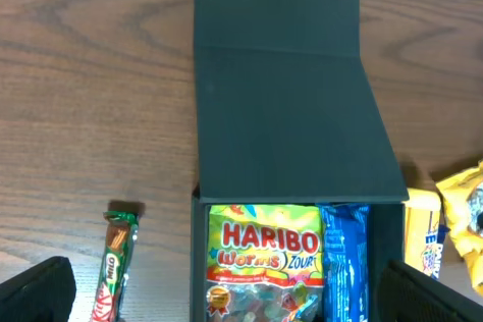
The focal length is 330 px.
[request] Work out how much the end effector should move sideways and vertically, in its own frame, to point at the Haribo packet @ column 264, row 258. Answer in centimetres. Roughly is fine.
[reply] 4 right / 18 down
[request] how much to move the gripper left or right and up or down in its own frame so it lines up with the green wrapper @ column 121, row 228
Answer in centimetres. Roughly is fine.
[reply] 10 left / 13 down
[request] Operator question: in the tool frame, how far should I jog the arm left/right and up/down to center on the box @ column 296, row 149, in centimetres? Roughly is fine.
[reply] 7 right / 6 down
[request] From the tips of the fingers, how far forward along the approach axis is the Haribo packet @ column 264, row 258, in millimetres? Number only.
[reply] 196
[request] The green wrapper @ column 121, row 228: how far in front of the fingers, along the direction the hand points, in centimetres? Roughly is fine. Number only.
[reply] 19
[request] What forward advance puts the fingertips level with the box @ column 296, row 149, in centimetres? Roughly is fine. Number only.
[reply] 22
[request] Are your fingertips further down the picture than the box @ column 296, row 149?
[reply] yes
